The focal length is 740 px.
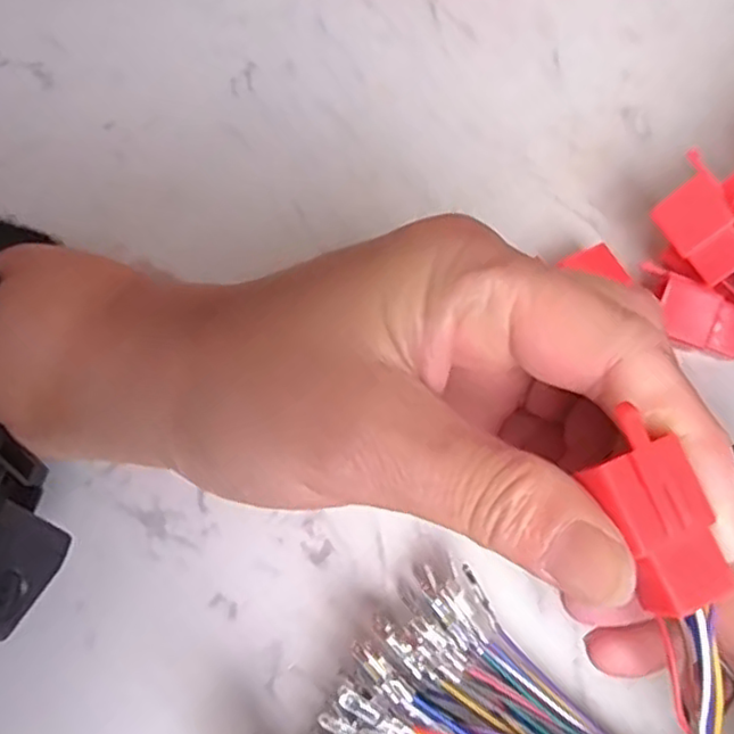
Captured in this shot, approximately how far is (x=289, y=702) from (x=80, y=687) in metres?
0.06

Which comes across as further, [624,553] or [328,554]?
[328,554]

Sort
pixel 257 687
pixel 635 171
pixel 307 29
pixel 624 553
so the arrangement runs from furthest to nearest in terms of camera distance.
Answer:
1. pixel 307 29
2. pixel 635 171
3. pixel 257 687
4. pixel 624 553

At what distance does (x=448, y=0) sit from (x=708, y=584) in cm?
26.2

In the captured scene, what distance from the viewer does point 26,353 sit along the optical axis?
165 mm

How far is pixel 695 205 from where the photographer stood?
8.65 inches

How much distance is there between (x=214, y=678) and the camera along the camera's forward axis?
20.5 centimetres

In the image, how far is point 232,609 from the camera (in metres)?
0.21

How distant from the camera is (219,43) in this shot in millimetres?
295

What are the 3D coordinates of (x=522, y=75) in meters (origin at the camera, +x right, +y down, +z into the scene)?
(0.062, -0.115, 0.288)

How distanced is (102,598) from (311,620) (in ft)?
0.20

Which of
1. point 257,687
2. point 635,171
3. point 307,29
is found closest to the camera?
point 257,687

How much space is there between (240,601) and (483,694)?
72 millimetres

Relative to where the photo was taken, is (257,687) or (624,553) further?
(257,687)

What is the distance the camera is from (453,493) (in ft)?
0.46

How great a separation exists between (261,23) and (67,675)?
9.65 inches

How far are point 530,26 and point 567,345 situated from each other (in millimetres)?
209

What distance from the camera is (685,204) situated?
0.724ft

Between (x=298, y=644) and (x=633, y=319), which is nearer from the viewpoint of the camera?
(x=633, y=319)

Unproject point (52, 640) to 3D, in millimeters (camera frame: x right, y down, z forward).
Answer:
(-87, 76, 209)

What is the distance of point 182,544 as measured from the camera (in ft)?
0.72

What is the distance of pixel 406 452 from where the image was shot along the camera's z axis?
139 mm

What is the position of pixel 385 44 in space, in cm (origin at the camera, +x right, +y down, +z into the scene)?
(0.8, -12.8, 29.1)
